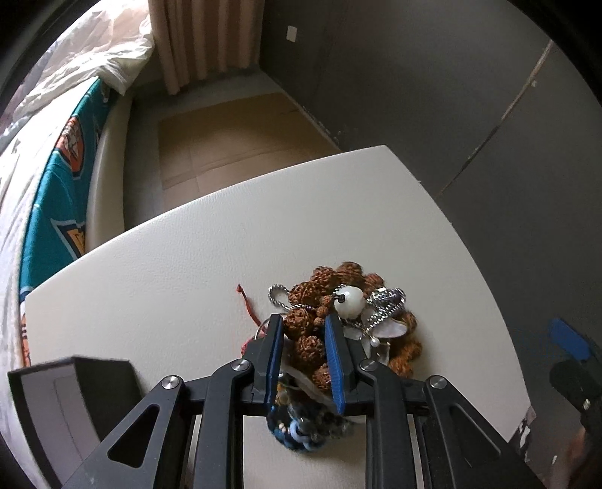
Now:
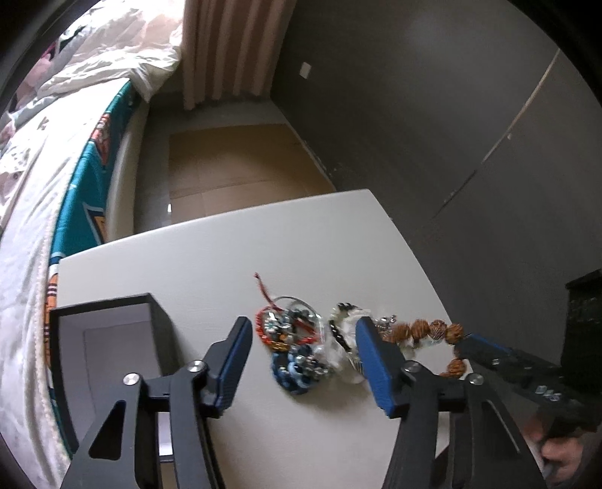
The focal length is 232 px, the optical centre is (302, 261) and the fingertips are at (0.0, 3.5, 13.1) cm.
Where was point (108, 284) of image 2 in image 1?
[75, 315]
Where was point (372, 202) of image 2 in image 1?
[389, 158]
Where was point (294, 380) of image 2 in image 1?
[299, 442]
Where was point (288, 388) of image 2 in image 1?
[294, 448]
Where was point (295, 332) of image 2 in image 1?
[295, 384]
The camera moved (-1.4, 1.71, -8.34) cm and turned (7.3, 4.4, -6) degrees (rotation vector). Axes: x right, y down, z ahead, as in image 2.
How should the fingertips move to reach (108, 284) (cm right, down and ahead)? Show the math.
Match in image 1: (75, 315)
Lens distortion: too large to triangulate
Depth by eye ~ 17.2 cm
Right of the camera ~ -19.4 cm
Down from the camera ~ 2.3 cm
From the fingertips = (right, down, depth) - fingertips = (-19.4, 2.3, 17.2) - (0.0, 3.5, 13.1) = (-19.4, -1.2, 4.1) cm
If I closed now, would that point be between the fingertips? no
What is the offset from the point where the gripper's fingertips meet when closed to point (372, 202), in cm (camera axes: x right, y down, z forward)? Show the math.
Match in image 1: (389, 158)
Lens distortion: too large to triangulate
Depth by eye ~ 31.9 cm
Right of the camera ~ 10.2 cm
Down from the camera ~ -8.6 cm
From the fingertips = (right, down, depth) - fingertips = (10.2, -8.6, 31.9) - (0.0, 3.5, 13.1) = (10.2, -12.1, 18.8) cm
If I closed now, would that point be between the fingertips? no
